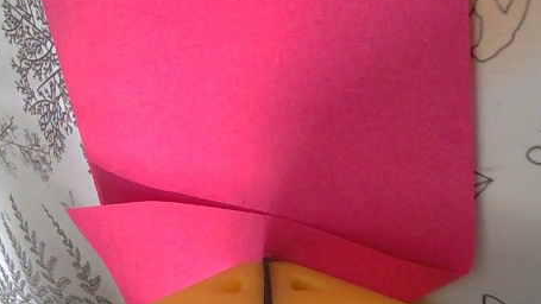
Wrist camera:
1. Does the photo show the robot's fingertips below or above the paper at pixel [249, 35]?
In the photo, the robot's fingertips are below the paper at pixel [249, 35].
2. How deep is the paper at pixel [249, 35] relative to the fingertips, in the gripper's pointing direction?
It's 0.9 cm.
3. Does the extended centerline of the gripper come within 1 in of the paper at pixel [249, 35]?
No
